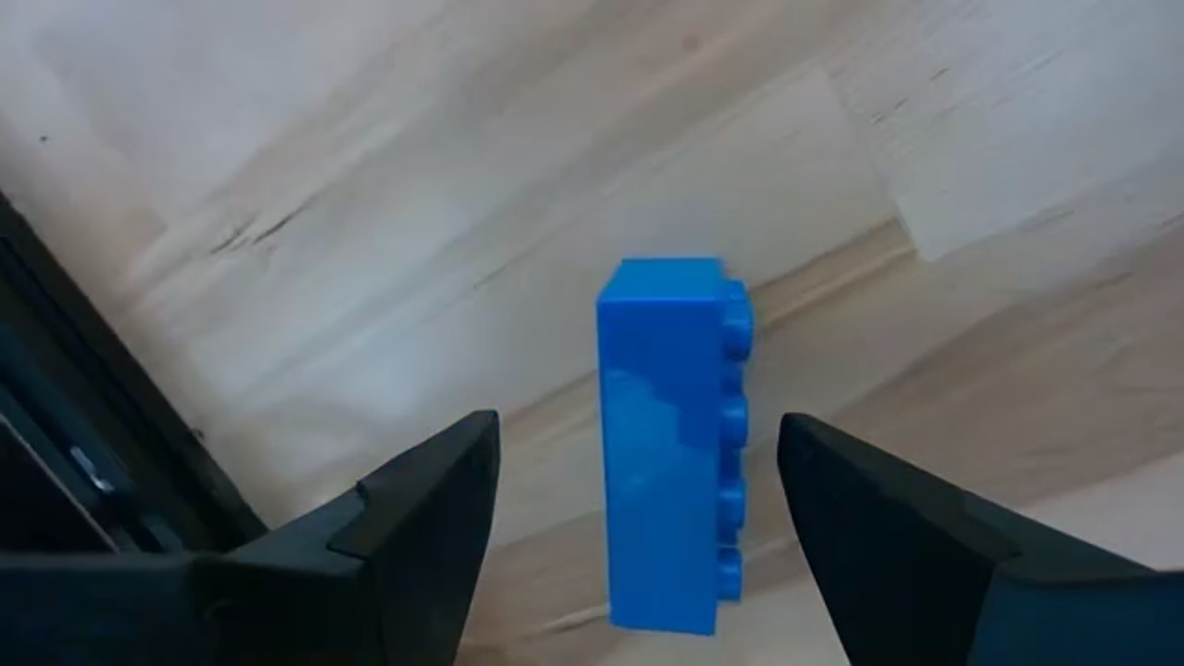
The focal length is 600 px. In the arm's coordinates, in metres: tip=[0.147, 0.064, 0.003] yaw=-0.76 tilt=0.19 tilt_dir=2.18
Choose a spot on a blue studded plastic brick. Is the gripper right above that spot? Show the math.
Blue studded plastic brick: at (672, 306)
Spot straight below the gripper: (651, 443)
Error right in the picture ≈ 0.003 m
Error up in the picture ≈ 0.028 m
Picture right, in the arm's axes = (cos(yaw), sin(yaw)) = (cos(-0.76), sin(-0.76)) = (0.725, -0.689)
Picture up, in the arm's axes = (-sin(yaw), cos(yaw)) = (0.689, 0.725)
Move = error right × picture right + error up × picture up = 0.003 × (0.725, -0.689) + 0.028 × (0.689, 0.725) = (0.021, 0.018) m
New position = tip + move = (0.147, 0.064) + (0.021, 0.018) = (0.168, 0.082) m
Length of the move = √(0.021² + 0.018²) = 0.028 m
Lined up (within 0.02 m)? 0.028 ≥ 0.02, so no
